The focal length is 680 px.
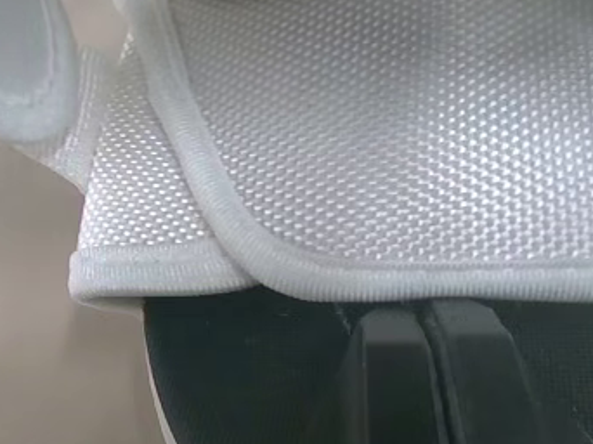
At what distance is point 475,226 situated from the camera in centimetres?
9.6

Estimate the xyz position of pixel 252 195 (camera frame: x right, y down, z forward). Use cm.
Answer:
(-0.6, -0.4, 10.1)

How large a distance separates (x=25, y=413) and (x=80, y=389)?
1.2cm

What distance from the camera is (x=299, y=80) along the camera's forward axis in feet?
0.376

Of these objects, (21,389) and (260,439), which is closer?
(260,439)

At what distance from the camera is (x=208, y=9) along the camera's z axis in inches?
4.72

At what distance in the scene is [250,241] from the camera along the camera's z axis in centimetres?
9.7

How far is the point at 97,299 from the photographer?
115mm

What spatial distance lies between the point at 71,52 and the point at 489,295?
77mm

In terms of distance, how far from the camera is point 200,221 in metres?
0.102

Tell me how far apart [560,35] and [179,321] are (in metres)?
0.074

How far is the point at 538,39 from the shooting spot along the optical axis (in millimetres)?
101

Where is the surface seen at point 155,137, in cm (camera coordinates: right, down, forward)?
(-2.2, -1.3, 11.1)

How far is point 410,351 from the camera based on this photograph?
0.255 ft

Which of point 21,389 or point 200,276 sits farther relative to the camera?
point 21,389

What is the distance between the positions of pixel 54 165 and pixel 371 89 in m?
0.053

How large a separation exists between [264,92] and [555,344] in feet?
0.199

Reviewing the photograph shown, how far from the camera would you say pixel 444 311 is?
8.7cm

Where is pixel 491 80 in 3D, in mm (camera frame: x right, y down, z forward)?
(30, -21, 103)

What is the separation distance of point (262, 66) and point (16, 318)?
76 millimetres
